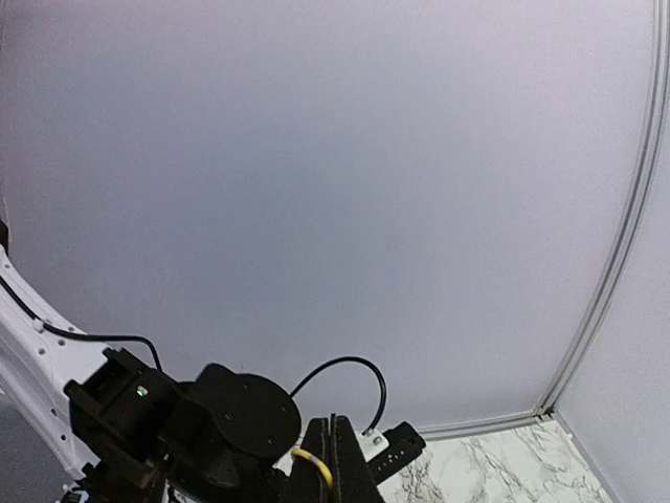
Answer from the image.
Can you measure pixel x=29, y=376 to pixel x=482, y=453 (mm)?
647 mm
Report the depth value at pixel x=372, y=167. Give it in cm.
42.9 cm
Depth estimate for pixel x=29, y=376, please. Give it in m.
0.232 m
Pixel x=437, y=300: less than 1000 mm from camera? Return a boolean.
true
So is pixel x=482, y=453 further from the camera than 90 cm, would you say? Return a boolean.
false
